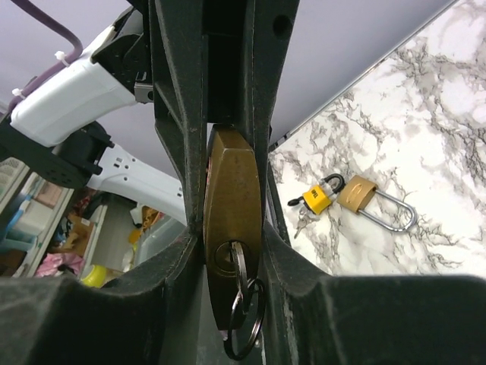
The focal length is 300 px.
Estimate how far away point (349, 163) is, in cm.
53.8
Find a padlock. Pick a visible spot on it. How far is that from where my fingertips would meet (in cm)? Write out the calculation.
Where the fingertips would meet: pixel (232, 223), depth ≈ 14.9 cm
Padlock: pixel (358, 192), depth ≈ 47.5 cm
Forward = object depth - fingertip depth = 47.5 - 14.9 = 32.6 cm
Right of the fingertips ≈ 18.8 cm
Down from the fingertips ≈ -0.7 cm
Distance = √(forward² + right² + down²) = √(32.6² + 18.8² + (-0.7)²) = 37.6 cm
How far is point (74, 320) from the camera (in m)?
0.036
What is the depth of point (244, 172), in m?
0.094
